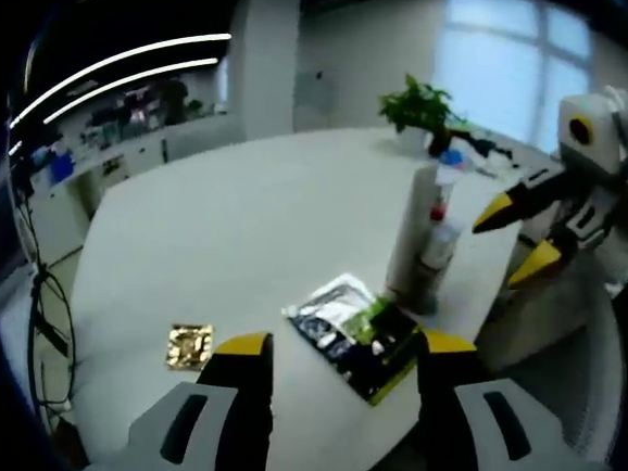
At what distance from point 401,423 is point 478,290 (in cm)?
24.3

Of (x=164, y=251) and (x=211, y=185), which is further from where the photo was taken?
(x=211, y=185)

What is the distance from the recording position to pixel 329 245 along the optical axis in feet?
1.29

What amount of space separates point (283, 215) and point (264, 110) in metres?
2.52

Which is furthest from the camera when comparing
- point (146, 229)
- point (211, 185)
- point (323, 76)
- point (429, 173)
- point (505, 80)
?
point (323, 76)

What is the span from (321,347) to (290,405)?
76 mm

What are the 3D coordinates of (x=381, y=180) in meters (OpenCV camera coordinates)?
(0.198, -0.162, 0.645)

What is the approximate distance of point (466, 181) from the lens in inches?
27.40

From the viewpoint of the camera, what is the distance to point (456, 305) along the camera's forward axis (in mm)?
273

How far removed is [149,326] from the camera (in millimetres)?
243

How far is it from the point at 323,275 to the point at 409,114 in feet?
2.78

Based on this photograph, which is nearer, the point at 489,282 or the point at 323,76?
the point at 489,282

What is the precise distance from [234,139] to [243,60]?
170.4 centimetres

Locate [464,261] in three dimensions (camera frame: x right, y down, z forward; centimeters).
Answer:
(26.9, 4.6, 35.0)

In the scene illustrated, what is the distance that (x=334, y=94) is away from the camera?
2.68m

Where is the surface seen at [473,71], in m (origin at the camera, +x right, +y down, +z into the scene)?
(1.475, -1.608, 1.386)

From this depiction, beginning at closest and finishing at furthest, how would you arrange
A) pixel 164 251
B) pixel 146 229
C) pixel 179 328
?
pixel 179 328 → pixel 164 251 → pixel 146 229

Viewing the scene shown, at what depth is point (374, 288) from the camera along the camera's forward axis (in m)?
0.31

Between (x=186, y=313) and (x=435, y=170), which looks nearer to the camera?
(x=435, y=170)

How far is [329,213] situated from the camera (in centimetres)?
48.2

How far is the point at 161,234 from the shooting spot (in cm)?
41.7

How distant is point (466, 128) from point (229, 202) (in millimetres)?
1226

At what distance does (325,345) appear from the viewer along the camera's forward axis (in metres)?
0.24
